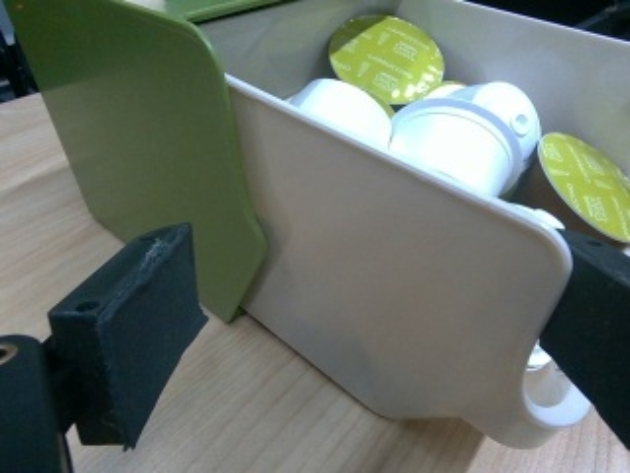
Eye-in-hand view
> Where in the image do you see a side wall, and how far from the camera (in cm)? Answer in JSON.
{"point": [377, 276], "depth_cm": 10.3}
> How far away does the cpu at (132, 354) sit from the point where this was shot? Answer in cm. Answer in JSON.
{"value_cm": null}
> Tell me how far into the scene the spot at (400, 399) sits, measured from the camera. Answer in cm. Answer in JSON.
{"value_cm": 14.7}
